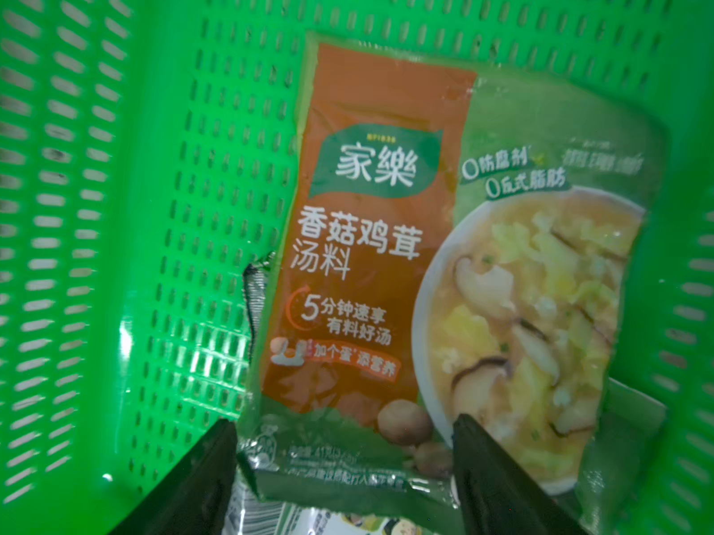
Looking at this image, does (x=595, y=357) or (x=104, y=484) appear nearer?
(x=595, y=357)

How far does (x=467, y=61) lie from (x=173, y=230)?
0.13 metres

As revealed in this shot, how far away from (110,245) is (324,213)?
0.09 m

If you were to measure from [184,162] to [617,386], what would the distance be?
18.6 cm

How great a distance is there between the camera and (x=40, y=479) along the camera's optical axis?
0.392 ft

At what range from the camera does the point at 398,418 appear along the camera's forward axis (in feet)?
0.36

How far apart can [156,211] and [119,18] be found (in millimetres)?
67

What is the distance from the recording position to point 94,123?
10.5cm

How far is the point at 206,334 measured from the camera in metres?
0.13

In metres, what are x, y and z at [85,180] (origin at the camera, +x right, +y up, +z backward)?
(-0.103, 0.031, -0.107)

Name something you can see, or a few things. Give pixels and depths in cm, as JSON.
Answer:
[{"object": "orange-and-green packet", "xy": [380, 254], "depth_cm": 11.0}]

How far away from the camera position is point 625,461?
10.9cm

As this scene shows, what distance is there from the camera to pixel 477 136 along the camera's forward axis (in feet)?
0.36

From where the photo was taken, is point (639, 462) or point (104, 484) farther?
point (104, 484)

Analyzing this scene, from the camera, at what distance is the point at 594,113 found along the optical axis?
0.356 ft

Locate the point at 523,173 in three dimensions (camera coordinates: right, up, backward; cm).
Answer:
(5.9, 3.1, -10.9)

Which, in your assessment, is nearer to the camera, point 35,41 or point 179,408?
point 35,41

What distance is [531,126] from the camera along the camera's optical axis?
0.357ft
